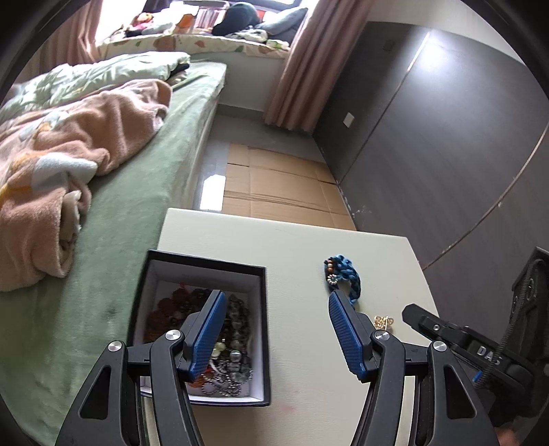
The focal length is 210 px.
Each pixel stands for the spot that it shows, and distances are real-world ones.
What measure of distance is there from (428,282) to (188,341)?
0.812 meters

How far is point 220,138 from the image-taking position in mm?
1223

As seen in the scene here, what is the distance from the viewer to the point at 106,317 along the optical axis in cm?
15.0

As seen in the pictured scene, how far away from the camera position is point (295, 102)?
129.8cm

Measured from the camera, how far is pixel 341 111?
48.07 inches

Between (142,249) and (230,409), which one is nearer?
(230,409)

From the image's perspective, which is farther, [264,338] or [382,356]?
[264,338]

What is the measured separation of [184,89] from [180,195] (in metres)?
0.492

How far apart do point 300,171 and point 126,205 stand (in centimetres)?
113.5

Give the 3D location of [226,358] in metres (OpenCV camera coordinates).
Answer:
(-0.041, 0.098, 0.151)

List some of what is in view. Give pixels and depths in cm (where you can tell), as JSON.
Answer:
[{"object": "blue braided bracelet", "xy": [343, 278]}, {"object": "bed", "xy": [144, 192], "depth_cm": 25.6}, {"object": "black jewelry box", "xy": [264, 309], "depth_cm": 16.1}, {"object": "pale table", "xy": [295, 247], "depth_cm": 28.2}, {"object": "dark wardrobe", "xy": [446, 137]}]

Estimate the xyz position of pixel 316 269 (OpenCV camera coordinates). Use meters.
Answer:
(0.052, 0.041, 0.271)

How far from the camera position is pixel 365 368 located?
0.208 feet

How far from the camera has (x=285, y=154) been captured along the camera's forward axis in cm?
131.9

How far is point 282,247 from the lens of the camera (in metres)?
0.275

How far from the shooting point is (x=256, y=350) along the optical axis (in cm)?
15.8

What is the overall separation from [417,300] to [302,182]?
3.244ft

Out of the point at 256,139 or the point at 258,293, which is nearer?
the point at 258,293
